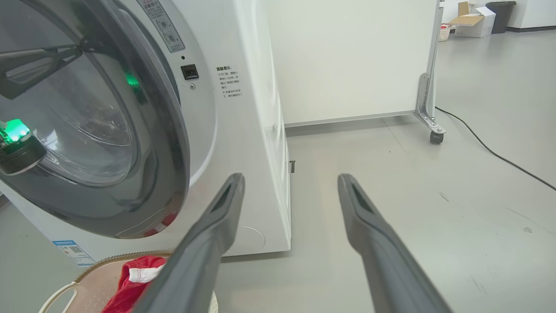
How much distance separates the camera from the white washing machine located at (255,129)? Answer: Roughly 37.7 cm.
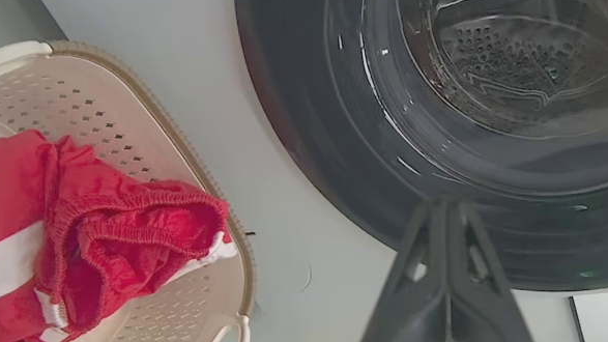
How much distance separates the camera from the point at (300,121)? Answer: Roughly 42.7 cm.
